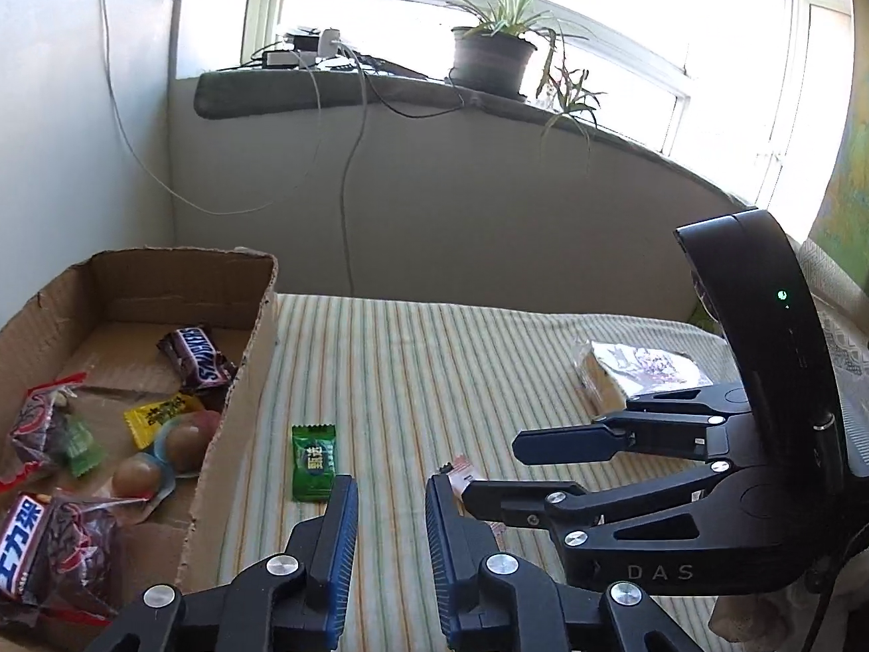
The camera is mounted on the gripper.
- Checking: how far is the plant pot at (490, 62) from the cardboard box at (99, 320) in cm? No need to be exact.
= 64
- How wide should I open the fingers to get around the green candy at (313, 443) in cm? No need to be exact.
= 2
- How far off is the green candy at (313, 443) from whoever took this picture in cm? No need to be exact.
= 22
